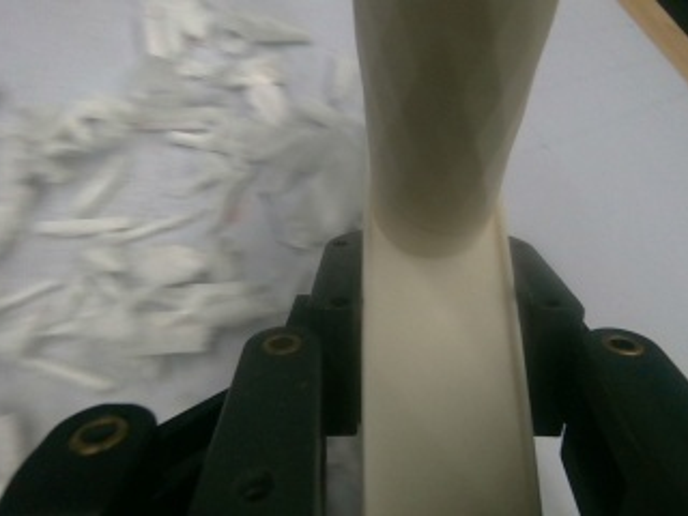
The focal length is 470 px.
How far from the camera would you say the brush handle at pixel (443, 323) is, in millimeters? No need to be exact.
83 mm

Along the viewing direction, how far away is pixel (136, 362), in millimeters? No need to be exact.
129 mm

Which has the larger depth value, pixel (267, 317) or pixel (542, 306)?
pixel (267, 317)

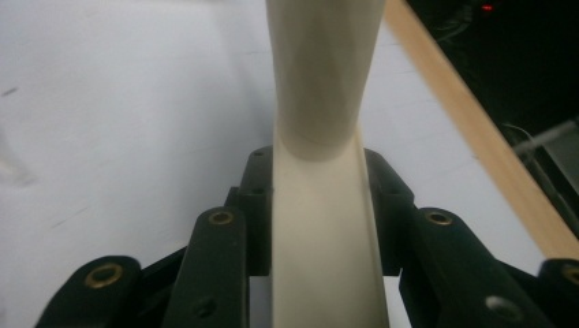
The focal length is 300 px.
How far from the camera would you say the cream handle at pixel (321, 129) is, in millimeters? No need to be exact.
87 mm

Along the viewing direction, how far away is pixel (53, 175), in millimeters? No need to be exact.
118 mm

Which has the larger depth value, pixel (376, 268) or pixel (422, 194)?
pixel (422, 194)

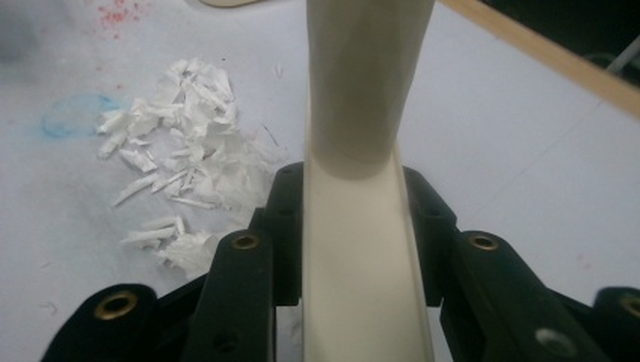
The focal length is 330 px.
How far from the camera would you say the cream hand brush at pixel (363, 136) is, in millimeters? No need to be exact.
86 mm

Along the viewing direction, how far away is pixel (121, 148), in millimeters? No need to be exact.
214 mm

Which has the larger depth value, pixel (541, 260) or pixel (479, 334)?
pixel (541, 260)

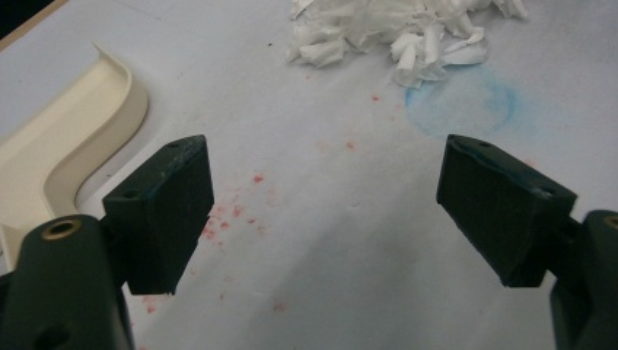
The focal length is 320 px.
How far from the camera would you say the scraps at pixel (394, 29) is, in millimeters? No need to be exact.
172 mm

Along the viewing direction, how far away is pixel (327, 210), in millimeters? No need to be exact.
132 mm

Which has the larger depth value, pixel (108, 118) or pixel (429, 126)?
pixel (108, 118)

